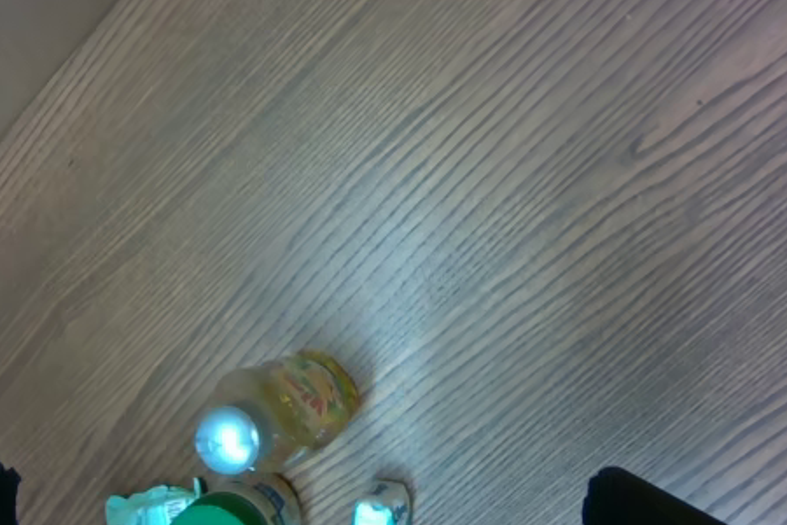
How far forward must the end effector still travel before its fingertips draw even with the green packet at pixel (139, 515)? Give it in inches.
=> 9.7in
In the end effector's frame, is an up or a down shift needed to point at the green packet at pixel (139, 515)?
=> down
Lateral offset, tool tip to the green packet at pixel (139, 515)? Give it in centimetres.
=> 13.6cm left
